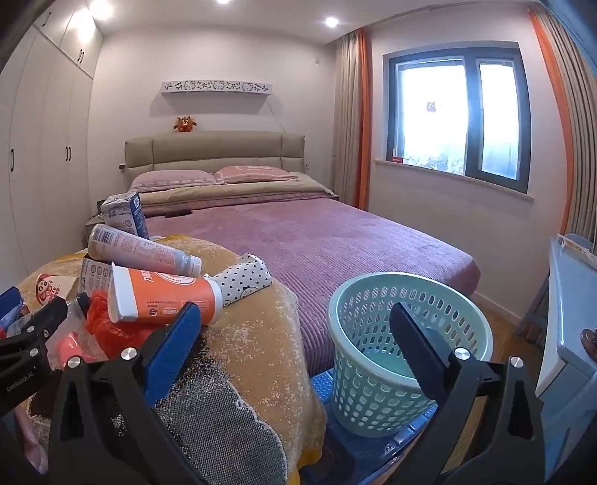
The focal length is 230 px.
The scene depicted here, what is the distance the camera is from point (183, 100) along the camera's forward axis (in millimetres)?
1797

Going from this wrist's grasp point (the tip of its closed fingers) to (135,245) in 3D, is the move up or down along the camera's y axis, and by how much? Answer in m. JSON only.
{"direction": "up", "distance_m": 0.033}

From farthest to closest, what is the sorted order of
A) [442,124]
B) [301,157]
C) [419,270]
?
[301,157] > [442,124] > [419,270]

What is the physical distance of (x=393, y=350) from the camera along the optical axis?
44.8cm

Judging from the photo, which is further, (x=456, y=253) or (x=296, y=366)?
(x=456, y=253)

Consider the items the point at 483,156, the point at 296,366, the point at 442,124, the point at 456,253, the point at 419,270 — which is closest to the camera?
the point at 296,366

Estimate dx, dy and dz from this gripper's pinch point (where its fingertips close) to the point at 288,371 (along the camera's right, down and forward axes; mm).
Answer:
(-9, 85, 62)

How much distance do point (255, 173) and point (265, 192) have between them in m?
0.20

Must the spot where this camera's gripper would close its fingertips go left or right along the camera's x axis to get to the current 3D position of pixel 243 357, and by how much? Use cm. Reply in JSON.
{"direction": "left", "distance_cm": 5.3}

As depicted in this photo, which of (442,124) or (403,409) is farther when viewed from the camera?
(442,124)

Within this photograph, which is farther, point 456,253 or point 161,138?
point 161,138

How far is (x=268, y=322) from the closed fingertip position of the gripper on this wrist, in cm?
13.5

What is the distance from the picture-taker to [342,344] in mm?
242

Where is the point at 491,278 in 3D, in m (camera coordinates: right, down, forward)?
(1.489, 0.273, 1.289)

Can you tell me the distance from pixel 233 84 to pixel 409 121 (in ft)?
6.06

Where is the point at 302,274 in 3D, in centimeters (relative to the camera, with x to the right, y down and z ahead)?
(1.5, 10.2, 74.2)

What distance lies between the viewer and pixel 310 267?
78.9cm

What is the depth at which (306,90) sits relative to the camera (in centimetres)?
237.1

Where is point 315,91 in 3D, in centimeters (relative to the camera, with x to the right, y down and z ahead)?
(21.5, -189.2, 241.9)

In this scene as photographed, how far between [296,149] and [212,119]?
3.236 ft

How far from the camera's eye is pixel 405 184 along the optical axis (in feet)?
6.45

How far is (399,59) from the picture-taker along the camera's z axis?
65.85 inches

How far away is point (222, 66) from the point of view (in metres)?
1.81

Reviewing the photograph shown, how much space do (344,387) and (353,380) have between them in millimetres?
42

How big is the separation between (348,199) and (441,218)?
1.12 m

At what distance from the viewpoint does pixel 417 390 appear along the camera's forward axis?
17.8 centimetres

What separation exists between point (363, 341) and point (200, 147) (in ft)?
7.03
